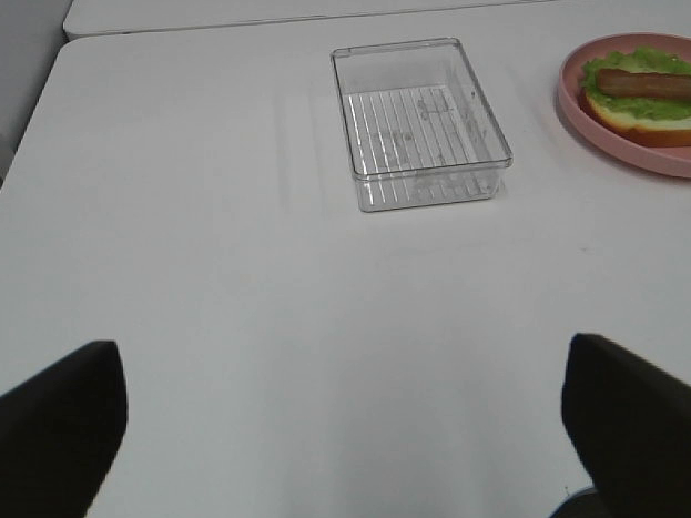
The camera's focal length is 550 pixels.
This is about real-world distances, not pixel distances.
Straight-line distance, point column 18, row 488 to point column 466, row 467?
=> about 30.4 centimetres
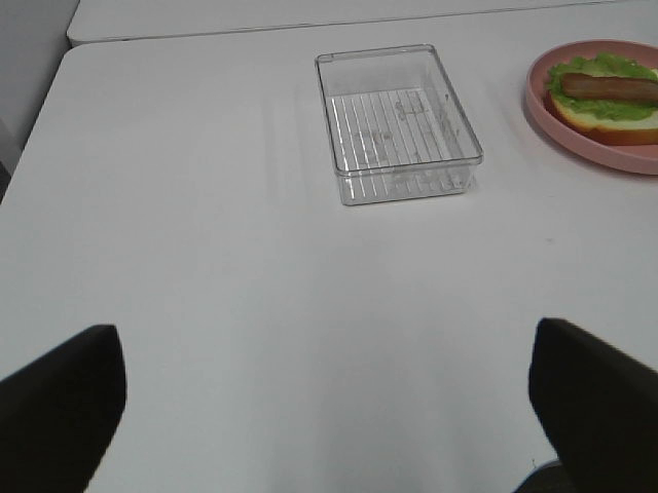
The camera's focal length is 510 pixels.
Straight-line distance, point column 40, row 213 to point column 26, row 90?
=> about 18.9 centimetres
